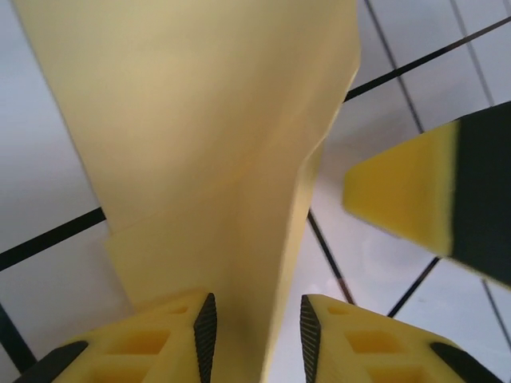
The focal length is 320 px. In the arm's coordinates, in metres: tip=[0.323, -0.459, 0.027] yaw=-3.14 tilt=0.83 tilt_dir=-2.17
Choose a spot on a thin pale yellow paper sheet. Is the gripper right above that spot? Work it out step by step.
Thin pale yellow paper sheet: at (200, 105)
Going straight down, the gripper lands at: (232, 301)
Error right in the picture ~ -0.015 m
Error up in the picture ~ 0.067 m
Picture right, in the arm's axes = (cos(yaw), sin(yaw)) = (cos(-3.14), sin(-3.14)) = (-1.000, -0.002)
Picture up, in the arm's axes = (-sin(yaw), cos(yaw)) = (0.002, -1.000)
Move = error right * picture right + error up * picture up = -0.015 * (-1.000, -0.002) + 0.067 * (0.002, -1.000) = (0.015, -0.067) m
Target = tip + move = (0.323, -0.459) + (0.015, -0.067) = (0.338, -0.526) m
Distance to move = sqrt(0.015**2 + (-0.067)**2) = 0.069 m
Lined up (within 0.02 m)? 0.069 >= 0.02, so no
